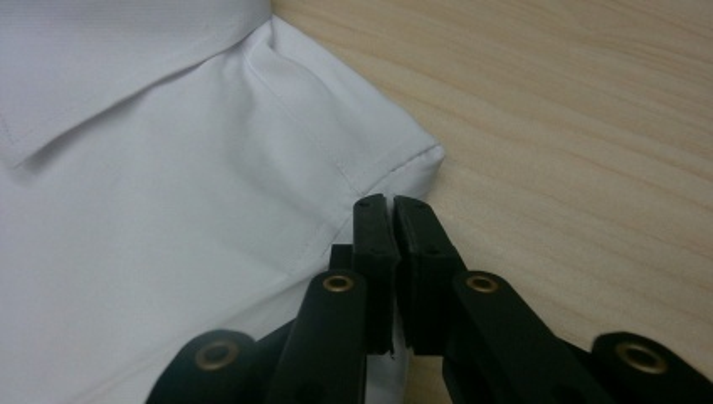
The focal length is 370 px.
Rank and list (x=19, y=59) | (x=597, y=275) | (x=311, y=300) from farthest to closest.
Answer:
(x=19, y=59) > (x=597, y=275) > (x=311, y=300)

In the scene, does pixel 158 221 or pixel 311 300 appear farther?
pixel 158 221

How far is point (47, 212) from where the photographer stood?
9.7 centimetres

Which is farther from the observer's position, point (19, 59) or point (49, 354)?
point (19, 59)

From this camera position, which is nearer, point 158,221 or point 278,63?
point 158,221

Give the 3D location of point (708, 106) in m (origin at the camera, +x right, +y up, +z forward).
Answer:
(0.130, 0.035, 0.134)

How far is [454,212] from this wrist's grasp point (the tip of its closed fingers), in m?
0.025

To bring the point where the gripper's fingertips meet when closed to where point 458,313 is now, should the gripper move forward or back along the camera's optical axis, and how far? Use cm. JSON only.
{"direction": "back", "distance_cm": 4.5}

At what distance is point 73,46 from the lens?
0.138 m

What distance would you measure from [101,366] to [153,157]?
0.055 metres

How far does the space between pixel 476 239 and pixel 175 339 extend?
0.293 feet

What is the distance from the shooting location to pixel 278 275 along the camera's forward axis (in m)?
0.090

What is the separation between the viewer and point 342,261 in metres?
0.081

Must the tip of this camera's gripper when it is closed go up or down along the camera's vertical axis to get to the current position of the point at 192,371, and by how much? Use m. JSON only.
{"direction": "down", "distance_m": 0.018}

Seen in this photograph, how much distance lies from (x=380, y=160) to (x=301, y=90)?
1.46 inches

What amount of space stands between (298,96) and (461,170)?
0.060m

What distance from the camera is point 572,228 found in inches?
4.66

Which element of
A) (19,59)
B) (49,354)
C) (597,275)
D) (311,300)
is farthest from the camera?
(19,59)

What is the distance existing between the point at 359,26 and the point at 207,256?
11.1cm

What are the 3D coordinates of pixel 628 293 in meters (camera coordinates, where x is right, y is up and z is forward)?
(0.083, -0.028, 0.111)

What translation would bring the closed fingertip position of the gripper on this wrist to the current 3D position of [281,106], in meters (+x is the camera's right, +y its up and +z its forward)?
(-0.032, 0.036, 0.001)

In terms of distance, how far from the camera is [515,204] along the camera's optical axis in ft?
0.399

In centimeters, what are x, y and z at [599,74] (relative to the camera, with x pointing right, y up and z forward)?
(9.4, 4.9, 14.0)

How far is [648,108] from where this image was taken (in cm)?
13.5

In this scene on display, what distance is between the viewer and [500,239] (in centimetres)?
11.7

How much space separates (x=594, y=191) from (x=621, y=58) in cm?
6.2

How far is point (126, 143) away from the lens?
108mm
